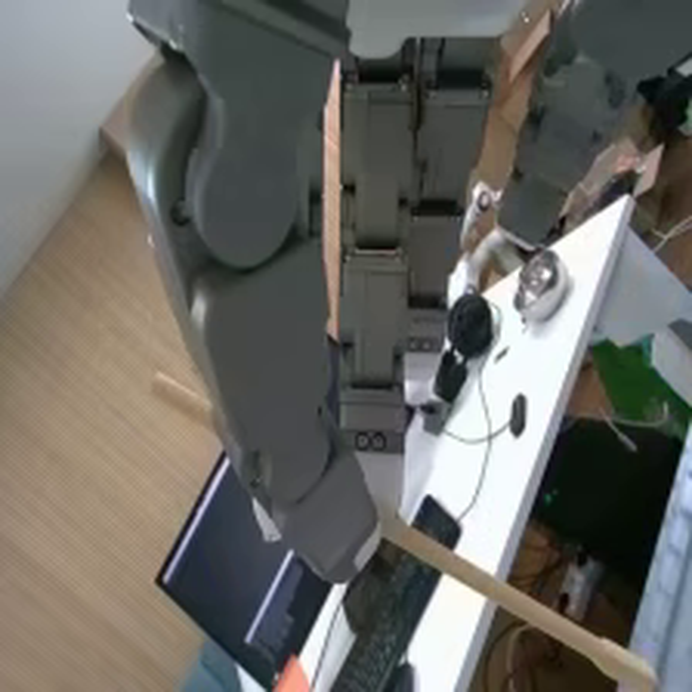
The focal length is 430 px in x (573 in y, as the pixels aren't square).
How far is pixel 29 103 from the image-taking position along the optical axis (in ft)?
6.065

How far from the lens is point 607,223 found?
0.767 m

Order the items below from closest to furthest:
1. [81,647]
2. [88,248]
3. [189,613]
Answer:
[189,613] < [81,647] < [88,248]

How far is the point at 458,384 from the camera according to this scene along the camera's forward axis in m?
0.986

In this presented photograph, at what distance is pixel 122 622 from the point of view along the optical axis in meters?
2.283

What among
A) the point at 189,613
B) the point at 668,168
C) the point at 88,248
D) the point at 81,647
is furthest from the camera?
the point at 88,248

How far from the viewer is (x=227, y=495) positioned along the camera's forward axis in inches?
36.27

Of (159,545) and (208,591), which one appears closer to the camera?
(208,591)

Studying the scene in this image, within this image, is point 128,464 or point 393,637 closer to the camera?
point 393,637

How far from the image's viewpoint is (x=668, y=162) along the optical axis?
1.971m

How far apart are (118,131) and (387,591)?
2444 mm

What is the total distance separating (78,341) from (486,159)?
9.322 ft

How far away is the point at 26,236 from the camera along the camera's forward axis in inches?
89.33

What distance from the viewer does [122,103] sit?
2.399 m

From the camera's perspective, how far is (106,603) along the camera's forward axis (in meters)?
2.274

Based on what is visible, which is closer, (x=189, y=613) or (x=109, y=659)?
(x=189, y=613)

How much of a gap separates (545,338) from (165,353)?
2.269 metres

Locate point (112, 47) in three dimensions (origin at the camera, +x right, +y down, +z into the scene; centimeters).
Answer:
(-119.5, -112.5, 210.9)

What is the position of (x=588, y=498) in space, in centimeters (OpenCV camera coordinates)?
(48.5, 23.7, 85.6)

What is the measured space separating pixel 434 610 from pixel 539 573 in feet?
3.338

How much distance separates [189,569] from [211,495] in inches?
4.84

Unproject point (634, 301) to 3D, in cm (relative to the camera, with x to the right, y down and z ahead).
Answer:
(50.8, -5.8, 75.0)

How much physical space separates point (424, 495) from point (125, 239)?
2.327 meters
